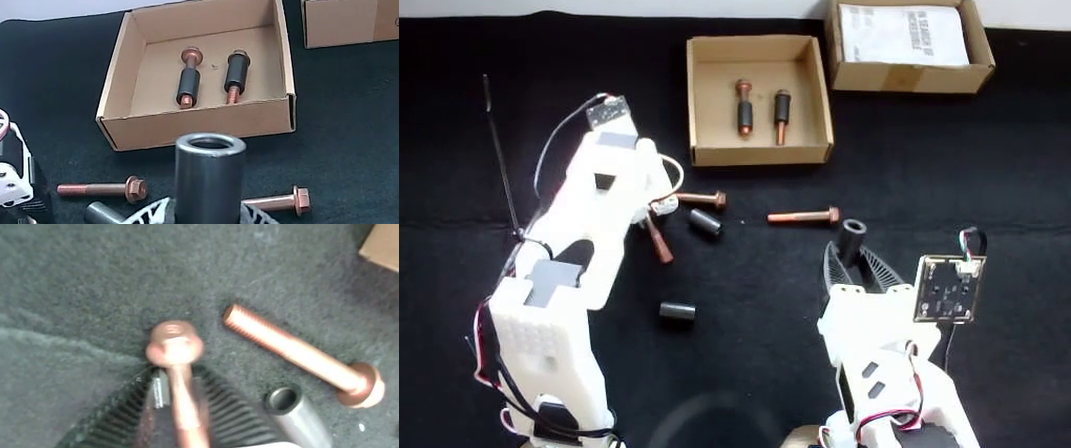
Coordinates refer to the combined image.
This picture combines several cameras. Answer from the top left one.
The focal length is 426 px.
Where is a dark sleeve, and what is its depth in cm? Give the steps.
Location: (211, 203)
Endpoints: (176, 203), (240, 203)
Apparent size = 240 - 176 = 64 px
Actual size: about 1.9 cm
Distance = focal length * actual size / apparent size = 426 * 1.9 / 64 = 12.6 cm
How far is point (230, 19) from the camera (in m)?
0.431
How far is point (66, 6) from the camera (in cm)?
51.2
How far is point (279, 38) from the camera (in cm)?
36.6
